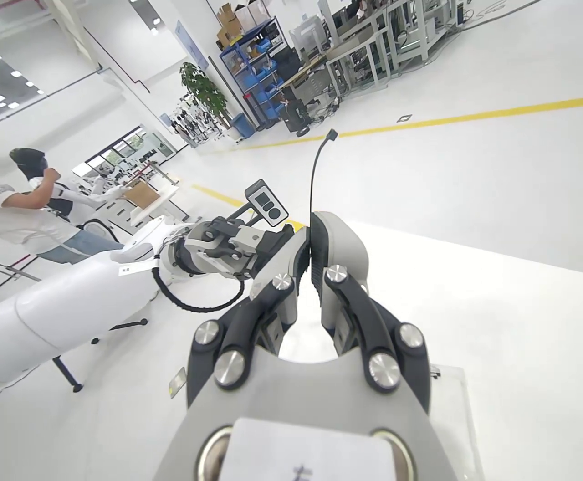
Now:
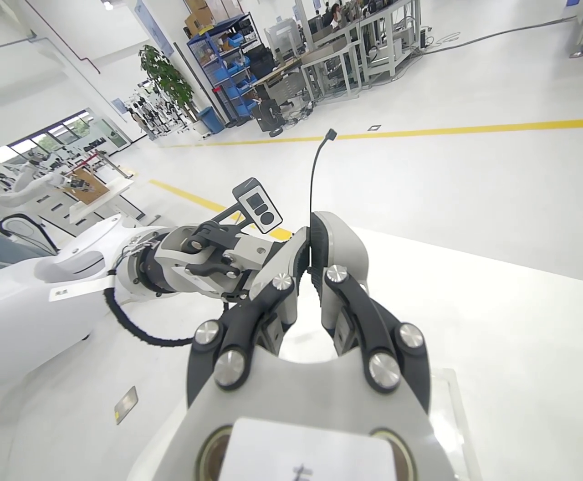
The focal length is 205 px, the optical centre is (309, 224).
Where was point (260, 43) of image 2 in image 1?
[286, 45]
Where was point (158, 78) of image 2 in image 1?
[196, 91]
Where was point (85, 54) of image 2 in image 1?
[138, 77]
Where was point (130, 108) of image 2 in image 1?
[175, 121]
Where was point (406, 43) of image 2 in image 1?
[440, 21]
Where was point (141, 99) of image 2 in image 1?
[183, 112]
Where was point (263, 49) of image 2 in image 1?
[288, 50]
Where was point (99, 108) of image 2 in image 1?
[150, 123]
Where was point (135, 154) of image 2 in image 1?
[180, 162]
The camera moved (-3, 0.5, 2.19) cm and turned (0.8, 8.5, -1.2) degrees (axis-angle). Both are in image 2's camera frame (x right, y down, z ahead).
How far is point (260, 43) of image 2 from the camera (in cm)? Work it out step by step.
Match in image 1: (286, 45)
Lens distortion: small
With the camera's turn undone = (286, 45) rotated by (-0.8, -8.5, 1.2) degrees = (259, 45)
Parallax in y = 45 − 43 = 2 px, too small to triangulate
Estimated depth ≈ 400.4 cm
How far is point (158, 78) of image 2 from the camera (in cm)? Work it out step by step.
Match in image 1: (196, 91)
Lens distortion: small
With the camera's turn undone = (196, 91) rotated by (-0.8, -8.5, 1.2) degrees = (157, 79)
Parallax in x = 157 − 158 = -1 px, too small to triangulate
Estimated depth ≈ 423.2 cm
